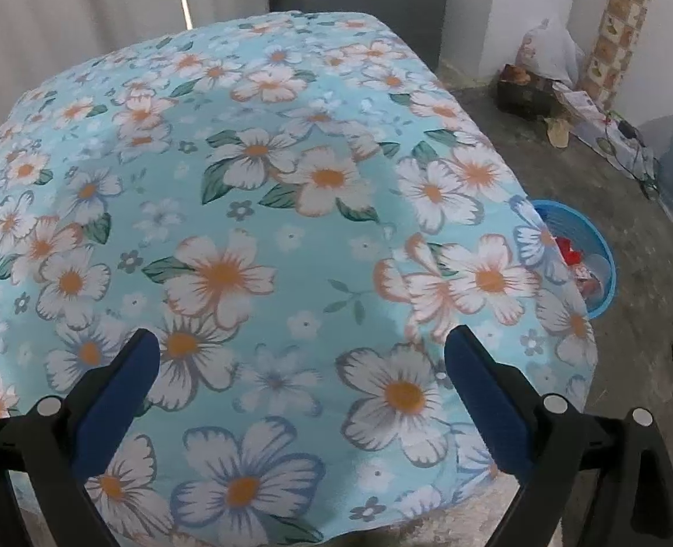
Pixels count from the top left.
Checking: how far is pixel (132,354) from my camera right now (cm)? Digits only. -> 8.8
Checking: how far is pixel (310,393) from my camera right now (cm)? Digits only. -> 17.7
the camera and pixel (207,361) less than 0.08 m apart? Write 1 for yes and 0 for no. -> 0
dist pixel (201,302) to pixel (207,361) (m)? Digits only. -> 0.038
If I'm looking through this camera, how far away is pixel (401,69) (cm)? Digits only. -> 35.8
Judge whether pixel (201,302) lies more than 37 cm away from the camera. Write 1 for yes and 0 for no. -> 0
